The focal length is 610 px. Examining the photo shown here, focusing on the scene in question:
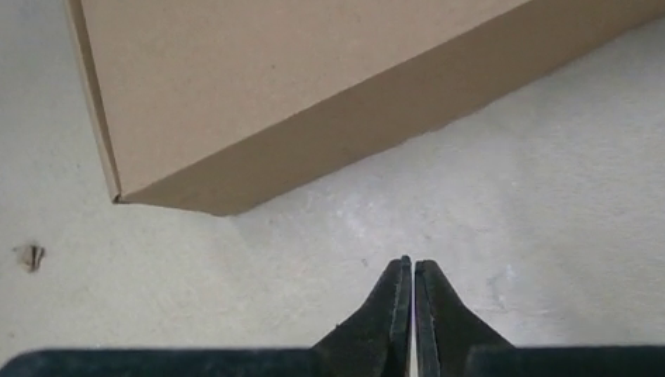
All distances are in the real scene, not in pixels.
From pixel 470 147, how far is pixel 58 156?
0.654 feet

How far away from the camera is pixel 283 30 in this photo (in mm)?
174

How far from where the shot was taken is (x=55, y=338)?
0.302m

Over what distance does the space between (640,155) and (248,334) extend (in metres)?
0.159

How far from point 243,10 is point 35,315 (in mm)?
201

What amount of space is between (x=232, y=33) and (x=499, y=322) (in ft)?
0.403

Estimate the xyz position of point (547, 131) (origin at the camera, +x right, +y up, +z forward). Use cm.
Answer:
(6.8, 1.8, 18.7)

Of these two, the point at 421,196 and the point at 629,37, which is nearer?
the point at 629,37

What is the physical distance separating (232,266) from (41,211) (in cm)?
11.4

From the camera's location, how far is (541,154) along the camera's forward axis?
188 mm

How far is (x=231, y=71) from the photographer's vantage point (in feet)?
0.600

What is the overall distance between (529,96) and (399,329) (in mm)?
119

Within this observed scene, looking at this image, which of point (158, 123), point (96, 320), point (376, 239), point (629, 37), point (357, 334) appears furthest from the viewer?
point (96, 320)

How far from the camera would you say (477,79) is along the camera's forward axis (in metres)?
0.176

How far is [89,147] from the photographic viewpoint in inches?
11.47

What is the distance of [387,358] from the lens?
8.4 cm

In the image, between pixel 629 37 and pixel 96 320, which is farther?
pixel 96 320

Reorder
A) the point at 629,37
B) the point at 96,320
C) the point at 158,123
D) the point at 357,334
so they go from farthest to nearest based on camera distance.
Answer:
the point at 96,320 → the point at 158,123 → the point at 629,37 → the point at 357,334

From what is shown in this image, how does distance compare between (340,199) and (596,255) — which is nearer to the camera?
(596,255)

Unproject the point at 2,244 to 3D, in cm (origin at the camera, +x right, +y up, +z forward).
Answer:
(-15.7, -2.6, 32.1)

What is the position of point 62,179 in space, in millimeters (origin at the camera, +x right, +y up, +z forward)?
(-122, 5, 300)

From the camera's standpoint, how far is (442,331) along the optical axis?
0.094m

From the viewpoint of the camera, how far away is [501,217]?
0.195 m
